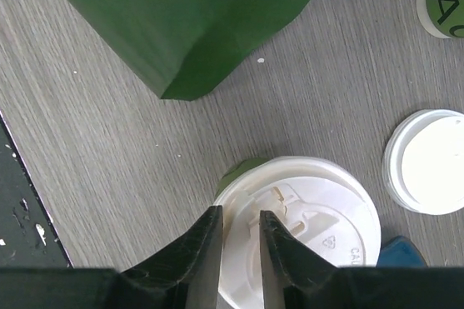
1. Sideways, where's the white lid at (439, 162) compared to the fingertips?
Options: left by 16.1 centimetres | right by 16.1 centimetres
right by 16.1 centimetres
2. Sideways, where's the green cup at (459, 7) compared to the fingertips?
Options: right by 15.1 centimetres | left by 15.1 centimetres
right by 15.1 centimetres
3. How far must the jaws travel forward to reach the level of the green cup at (459, 7)?
Options: 7.9 centimetres | 15.2 centimetres
15.2 centimetres
